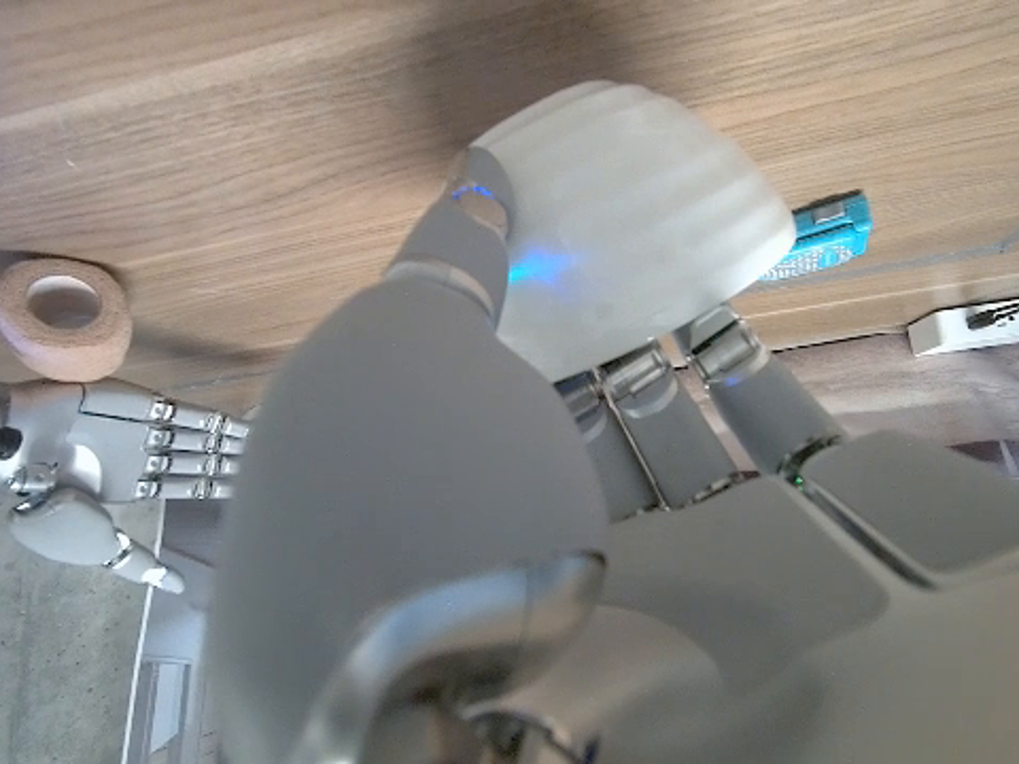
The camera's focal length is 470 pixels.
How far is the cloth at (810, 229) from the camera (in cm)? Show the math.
True size ≈ 4.1 cm
Edge pixels: (804, 208), (822, 267)
Size in the image = sqrt((822 - 804)^2 + (267 - 208)^2) = 62 px
Distance from the camera = focal length * true size / size in the image = 470 * 4.1 / 62 = 31.1 cm
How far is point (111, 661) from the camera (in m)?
0.792
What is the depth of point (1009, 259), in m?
0.481
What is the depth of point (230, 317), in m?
0.408
